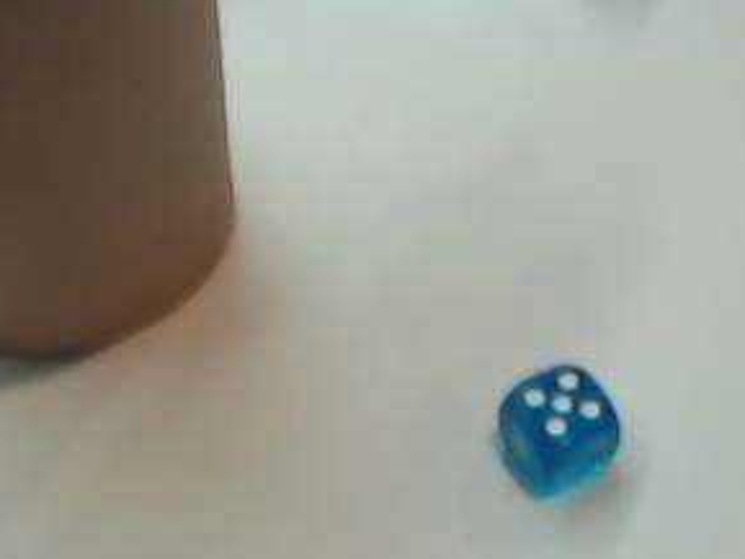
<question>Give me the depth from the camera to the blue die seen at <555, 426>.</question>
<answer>approx. 0.14 m</answer>
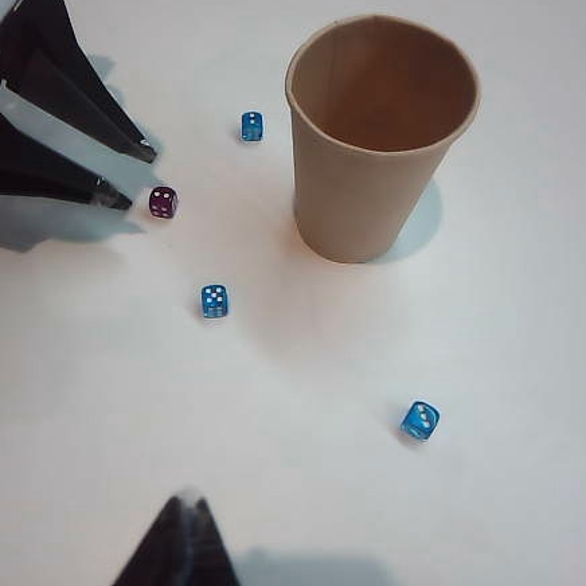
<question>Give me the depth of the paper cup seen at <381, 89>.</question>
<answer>approx. 0.28 m</answer>
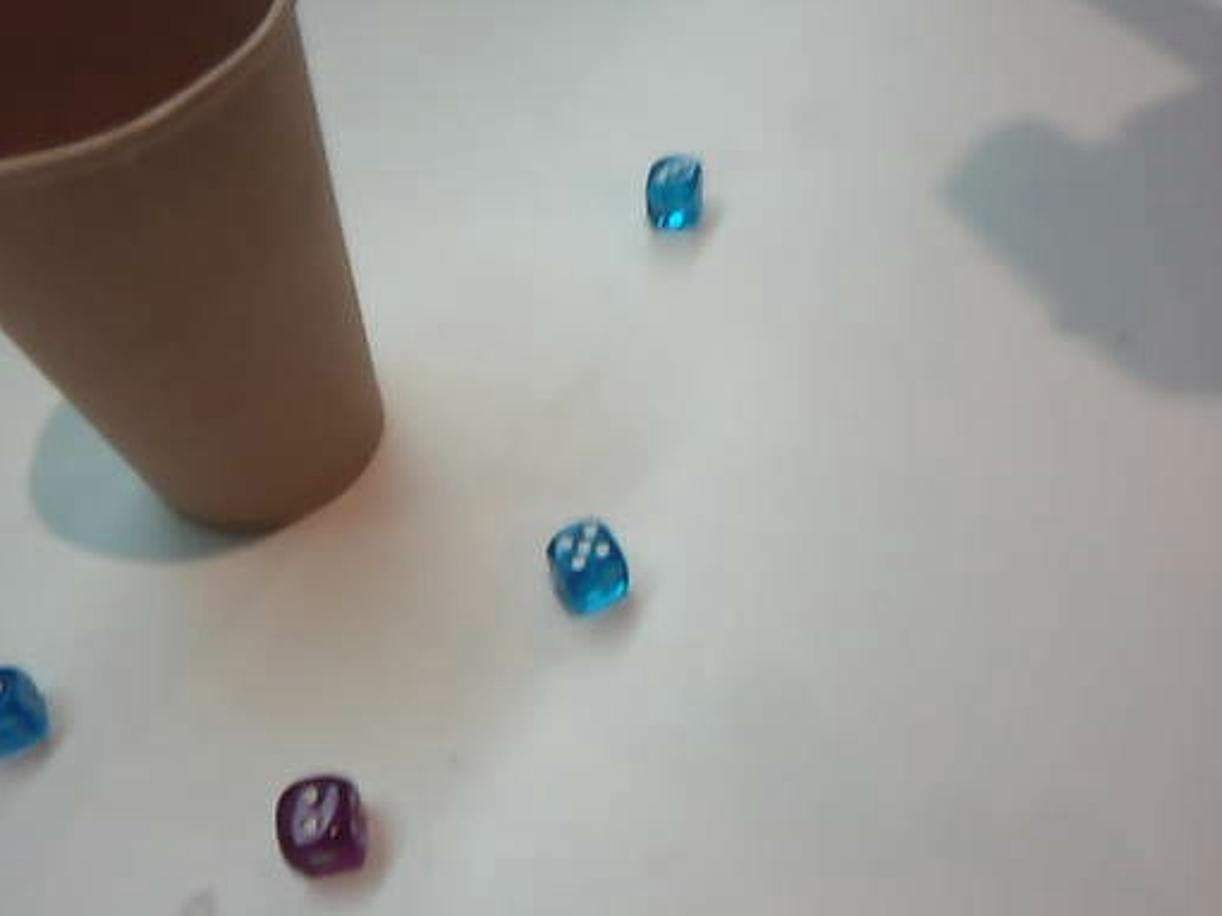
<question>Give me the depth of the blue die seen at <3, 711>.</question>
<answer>approx. 0.20 m</answer>
